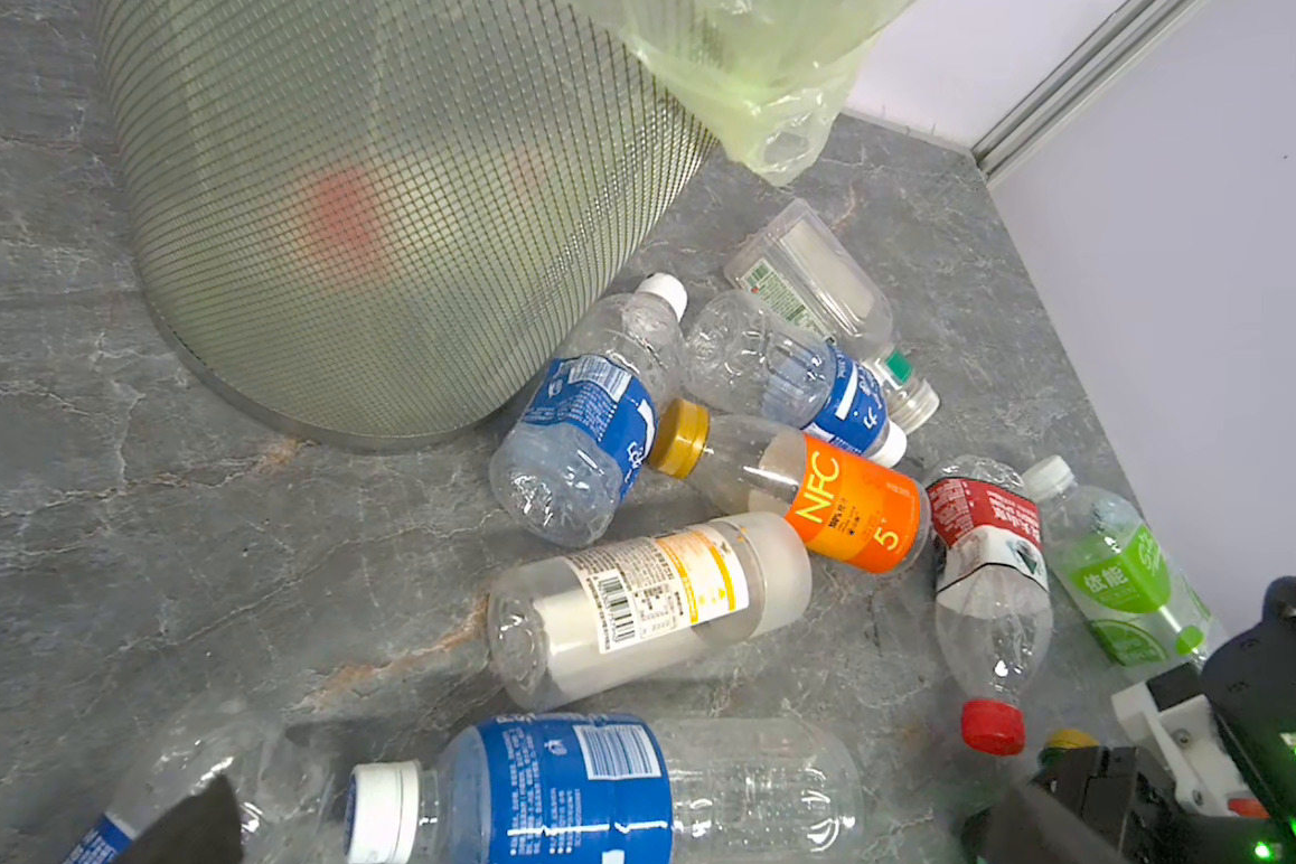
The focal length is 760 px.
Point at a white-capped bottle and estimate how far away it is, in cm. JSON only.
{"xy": [606, 613], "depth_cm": 31.9}
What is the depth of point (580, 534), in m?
0.358
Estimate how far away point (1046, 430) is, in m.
0.637
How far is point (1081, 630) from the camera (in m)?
0.538
